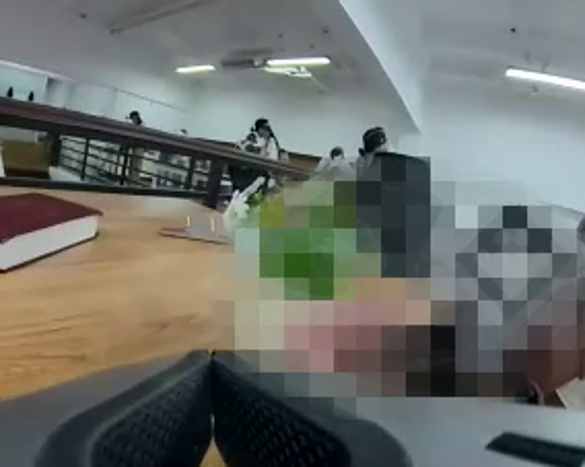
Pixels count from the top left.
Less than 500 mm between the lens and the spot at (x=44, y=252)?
yes
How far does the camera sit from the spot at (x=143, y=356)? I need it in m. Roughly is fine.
~0.24 m
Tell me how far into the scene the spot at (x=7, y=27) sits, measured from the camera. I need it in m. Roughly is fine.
~3.12 m
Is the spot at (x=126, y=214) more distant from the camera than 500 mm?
yes
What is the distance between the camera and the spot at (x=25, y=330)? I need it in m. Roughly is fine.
~0.20 m
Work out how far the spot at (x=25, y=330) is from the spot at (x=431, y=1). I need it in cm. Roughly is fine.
~431 cm
